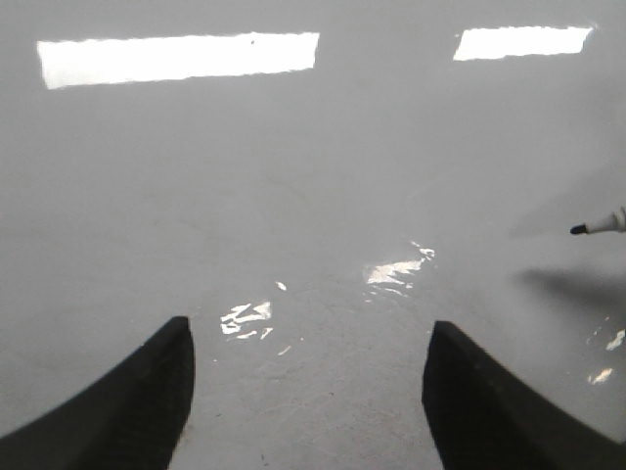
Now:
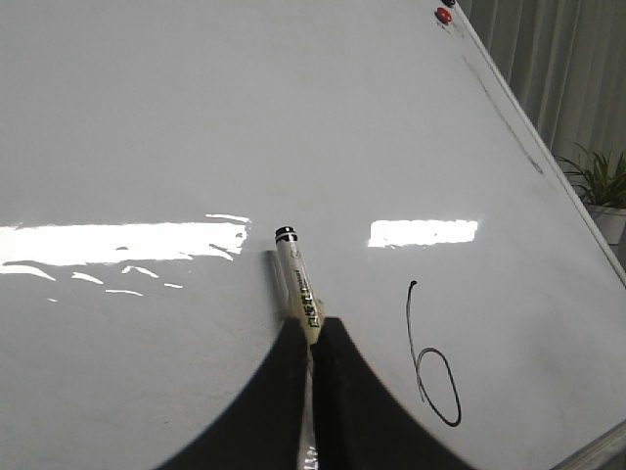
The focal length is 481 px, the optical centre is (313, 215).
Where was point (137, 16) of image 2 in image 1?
out of view
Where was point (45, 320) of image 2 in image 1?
[57, 305]
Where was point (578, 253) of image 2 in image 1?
out of view
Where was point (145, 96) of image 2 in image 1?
out of view
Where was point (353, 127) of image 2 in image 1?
out of view
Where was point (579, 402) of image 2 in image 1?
out of view
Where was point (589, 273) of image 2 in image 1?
out of view
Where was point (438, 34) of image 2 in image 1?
out of view
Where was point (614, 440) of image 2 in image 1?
out of view
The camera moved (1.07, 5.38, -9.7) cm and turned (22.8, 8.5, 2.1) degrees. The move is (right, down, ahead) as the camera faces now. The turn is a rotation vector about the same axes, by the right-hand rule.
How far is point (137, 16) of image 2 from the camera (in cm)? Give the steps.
Same point in image 1: out of view, so can't triangulate
Depth by eye: about 38.4 cm
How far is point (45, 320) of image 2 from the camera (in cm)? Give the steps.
Same point in image 1: (57, 305)
Lens distortion: small
Without the rotation = (57, 305) rotated by (-22.8, -8.5, -2.1) degrees = (-99, 573)
Disparity in y = 573 - 320 = 253 px
Pixels from centre = 573 - 215 = 358 px
Depth = (focal length * move down - pixels from centre * move ahead) / disparity = (481 * 5.38 - 358 * (-9.7)) / 253 = (2587.78 - (-3472.6)) / 253 = 6060.38 / 253 = 24.0 cm
